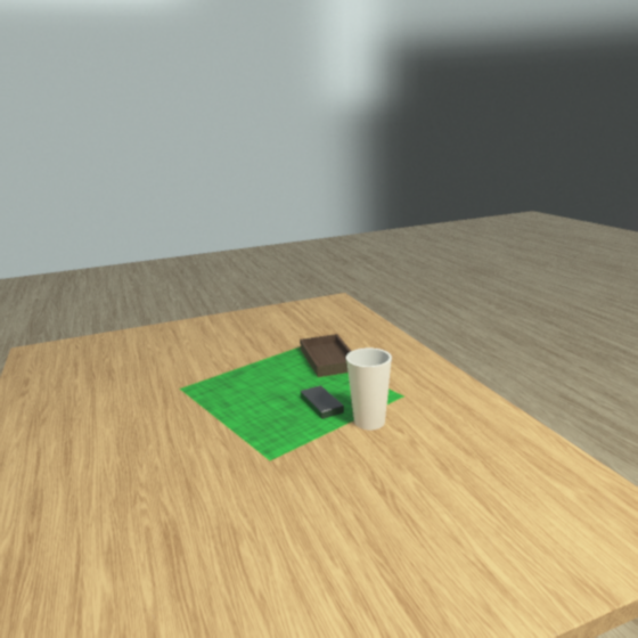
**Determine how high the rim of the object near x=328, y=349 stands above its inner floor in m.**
about 0.017 metres

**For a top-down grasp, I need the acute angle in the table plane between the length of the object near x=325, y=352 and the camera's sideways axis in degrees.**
about 75°

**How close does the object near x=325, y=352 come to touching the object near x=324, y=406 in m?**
about 0.057 metres

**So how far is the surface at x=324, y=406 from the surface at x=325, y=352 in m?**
about 0.227 metres

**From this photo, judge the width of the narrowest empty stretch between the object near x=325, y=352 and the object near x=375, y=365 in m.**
about 0.147 metres

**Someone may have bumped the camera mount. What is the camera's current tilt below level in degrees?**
about 21°

